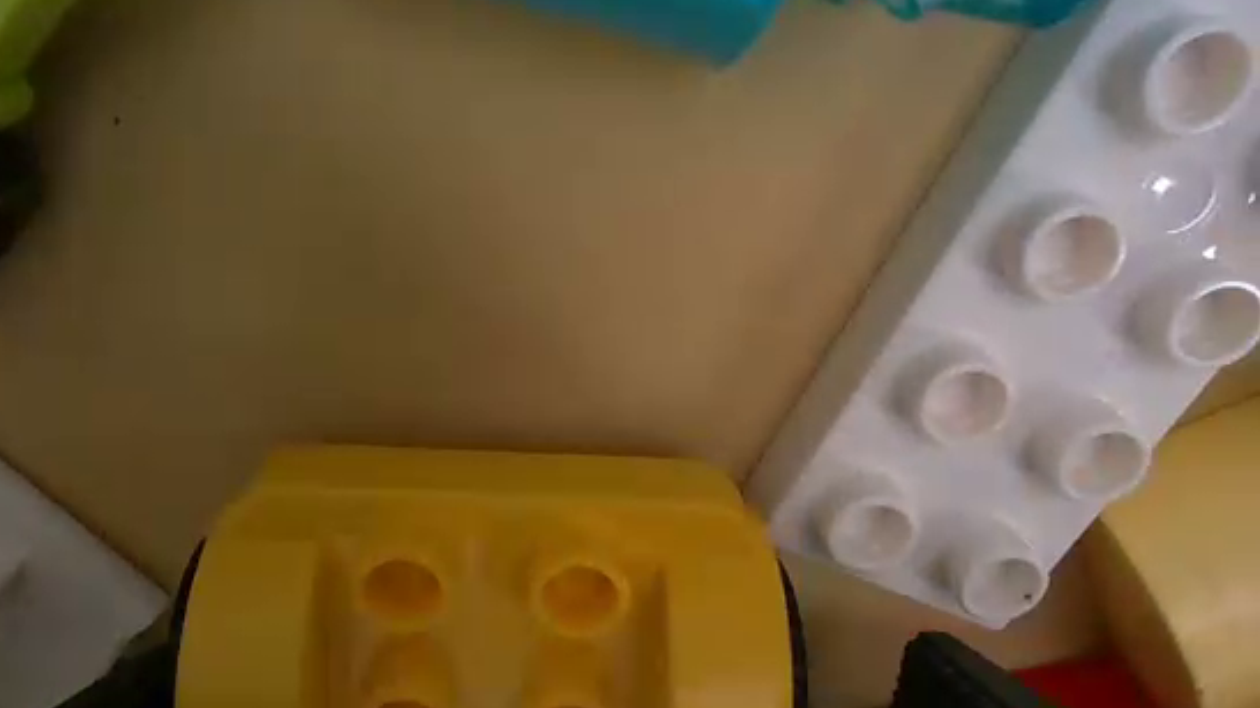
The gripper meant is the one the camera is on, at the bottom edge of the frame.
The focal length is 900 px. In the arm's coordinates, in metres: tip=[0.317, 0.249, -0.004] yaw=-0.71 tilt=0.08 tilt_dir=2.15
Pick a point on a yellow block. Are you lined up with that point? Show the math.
Yellow block: at (485, 563)
Spot straight below the gripper: (550, 690)
Error right in the image ~ -0.005 m
Error up in the image ~ 0.022 m
Image right, in the arm's axes = (cos(yaw), sin(yaw)) = (cos(-0.71), sin(-0.71)) = (0.758, -0.652)
Image up, in the arm's axes = (-sin(yaw), cos(yaw)) = (0.652, 0.758)
Move = error right * image right + error up * image up = -0.005 * (0.758, -0.652) + 0.022 * (0.652, 0.758) = (0.011, 0.020) m
New position = tip + move = (0.317, 0.249) + (0.011, 0.020) = (0.328, 0.269) m
Length of the move = sqrt(0.011**2 + 0.020**2) = 0.023 m
Lined up (within 0.02 m)? 0.023 >= 0.02, so no
